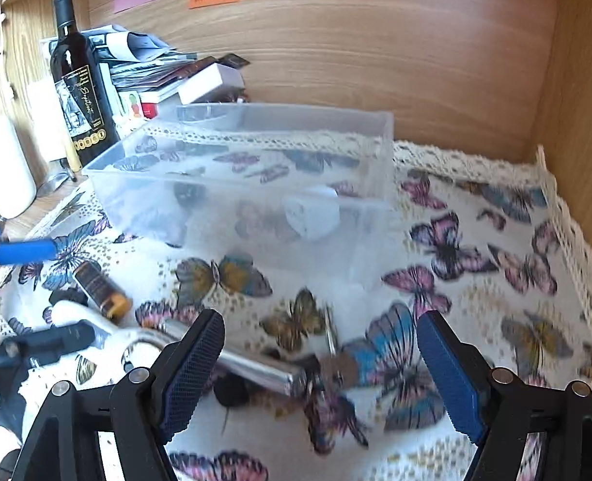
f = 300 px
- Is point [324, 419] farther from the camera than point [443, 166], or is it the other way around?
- Point [443, 166]
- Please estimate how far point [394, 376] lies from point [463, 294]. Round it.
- About 9 cm
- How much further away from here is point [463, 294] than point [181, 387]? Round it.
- About 12 cm
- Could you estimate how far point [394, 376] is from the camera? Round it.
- About 16 cm
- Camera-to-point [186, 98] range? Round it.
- About 36 cm
